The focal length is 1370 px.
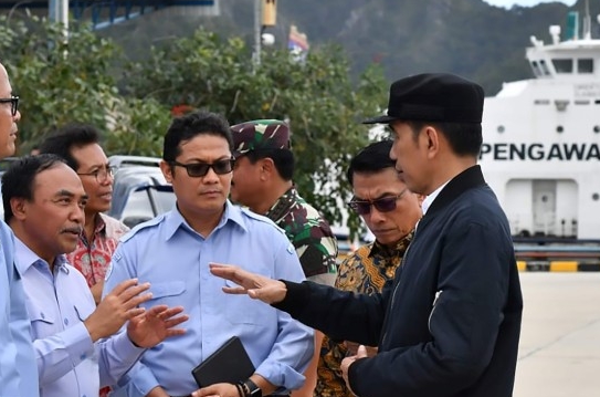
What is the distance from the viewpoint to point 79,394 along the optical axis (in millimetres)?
3833

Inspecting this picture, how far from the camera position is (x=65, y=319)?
3882mm

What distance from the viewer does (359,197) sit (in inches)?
172

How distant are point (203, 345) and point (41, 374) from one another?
55cm

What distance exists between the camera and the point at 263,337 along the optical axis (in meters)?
4.12

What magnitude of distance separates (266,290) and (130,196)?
712 centimetres

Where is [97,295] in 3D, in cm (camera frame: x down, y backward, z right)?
(32, -452, -66)

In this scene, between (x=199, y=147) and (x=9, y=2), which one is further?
(x=9, y=2)

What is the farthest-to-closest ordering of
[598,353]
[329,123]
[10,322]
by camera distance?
[329,123] > [598,353] > [10,322]

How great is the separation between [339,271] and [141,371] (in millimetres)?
806

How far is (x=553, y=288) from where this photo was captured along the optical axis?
22966 millimetres

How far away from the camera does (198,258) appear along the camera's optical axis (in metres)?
4.12

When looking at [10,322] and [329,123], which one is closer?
[10,322]

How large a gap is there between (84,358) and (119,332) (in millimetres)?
237

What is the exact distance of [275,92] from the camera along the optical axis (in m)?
21.3

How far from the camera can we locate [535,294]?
21.3m

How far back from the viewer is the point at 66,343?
3628 millimetres

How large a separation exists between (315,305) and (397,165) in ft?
1.60

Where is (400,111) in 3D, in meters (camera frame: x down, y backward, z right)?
(-0.21, -3.36, 0.25)

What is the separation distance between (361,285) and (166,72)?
59.6ft

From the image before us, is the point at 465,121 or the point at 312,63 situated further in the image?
the point at 312,63

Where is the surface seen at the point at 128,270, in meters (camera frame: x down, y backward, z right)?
(0.22, -4.13, -0.51)

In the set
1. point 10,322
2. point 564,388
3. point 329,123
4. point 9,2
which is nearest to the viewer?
point 10,322
